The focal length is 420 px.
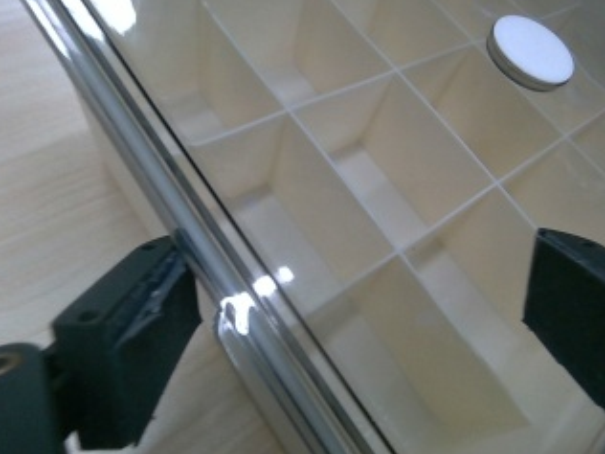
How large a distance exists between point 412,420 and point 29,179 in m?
0.18

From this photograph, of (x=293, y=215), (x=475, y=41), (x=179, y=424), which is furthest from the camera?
(x=475, y=41)

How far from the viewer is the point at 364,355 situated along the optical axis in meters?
0.16

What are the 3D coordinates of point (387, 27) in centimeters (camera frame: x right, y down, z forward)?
(4.8, -11.2, 23.1)

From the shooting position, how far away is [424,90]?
0.670 ft

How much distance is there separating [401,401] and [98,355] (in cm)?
12.8

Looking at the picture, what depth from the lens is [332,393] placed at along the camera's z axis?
0.07m

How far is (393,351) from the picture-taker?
0.16m

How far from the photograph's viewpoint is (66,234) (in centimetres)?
16.1

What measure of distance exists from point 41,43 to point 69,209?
9.0 centimetres

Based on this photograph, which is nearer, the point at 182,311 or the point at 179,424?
the point at 182,311

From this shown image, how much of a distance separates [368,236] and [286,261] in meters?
0.04

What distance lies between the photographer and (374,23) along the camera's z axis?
23.4 cm

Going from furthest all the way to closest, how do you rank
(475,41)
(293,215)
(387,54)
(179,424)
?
(387,54) > (475,41) > (293,215) > (179,424)

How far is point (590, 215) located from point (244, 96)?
0.17 meters

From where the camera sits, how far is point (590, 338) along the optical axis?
0.241ft

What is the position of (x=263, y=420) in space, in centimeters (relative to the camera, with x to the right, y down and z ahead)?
(-1.4, 6.8, 14.7)

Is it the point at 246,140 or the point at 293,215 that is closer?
the point at 246,140

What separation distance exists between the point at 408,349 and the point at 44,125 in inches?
6.84

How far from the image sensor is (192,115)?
19.3 cm

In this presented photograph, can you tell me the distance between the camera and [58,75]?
19.1 cm

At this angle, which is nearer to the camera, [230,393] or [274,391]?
[274,391]

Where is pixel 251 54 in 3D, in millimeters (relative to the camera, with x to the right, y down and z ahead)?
(-24, -84, 203)
